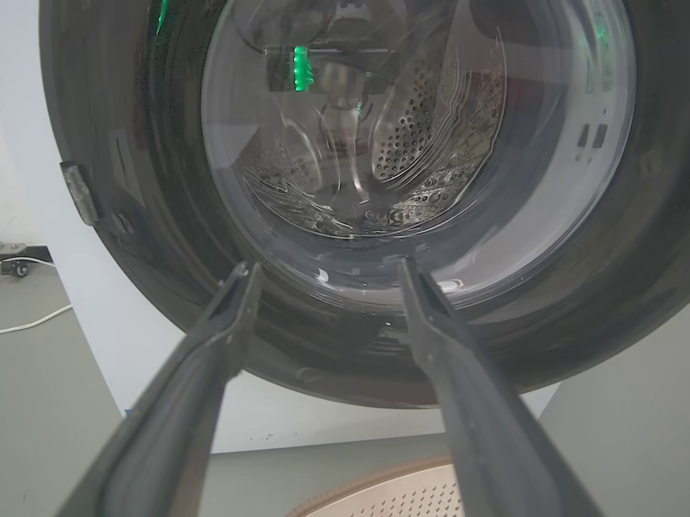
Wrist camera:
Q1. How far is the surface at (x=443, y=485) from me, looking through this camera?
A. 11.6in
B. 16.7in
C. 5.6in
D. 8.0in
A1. B

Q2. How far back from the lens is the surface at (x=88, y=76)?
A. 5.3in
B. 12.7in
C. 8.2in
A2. C

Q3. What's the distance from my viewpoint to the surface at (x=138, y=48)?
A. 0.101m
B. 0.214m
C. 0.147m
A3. B

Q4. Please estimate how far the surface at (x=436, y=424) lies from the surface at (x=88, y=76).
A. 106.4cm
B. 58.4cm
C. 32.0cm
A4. B

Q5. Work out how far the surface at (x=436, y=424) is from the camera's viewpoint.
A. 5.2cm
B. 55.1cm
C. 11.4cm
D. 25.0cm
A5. B

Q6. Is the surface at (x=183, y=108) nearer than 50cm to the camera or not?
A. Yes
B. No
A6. A

